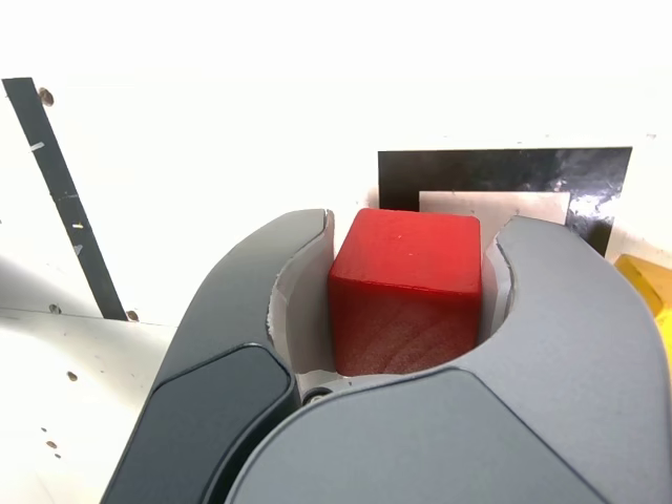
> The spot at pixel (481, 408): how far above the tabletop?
about 5.2 inches
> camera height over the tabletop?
about 6.9 inches
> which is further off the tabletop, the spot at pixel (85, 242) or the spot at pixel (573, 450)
the spot at pixel (573, 450)
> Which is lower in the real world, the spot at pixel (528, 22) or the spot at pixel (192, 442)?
the spot at pixel (528, 22)
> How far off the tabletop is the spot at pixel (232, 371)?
about 5.1 inches
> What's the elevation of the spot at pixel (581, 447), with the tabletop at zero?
about 5.4 inches
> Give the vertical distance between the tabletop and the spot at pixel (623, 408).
about 5.1 inches
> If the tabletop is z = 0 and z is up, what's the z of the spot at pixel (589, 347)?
about 4.7 inches
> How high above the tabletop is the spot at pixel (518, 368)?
about 4.9 inches
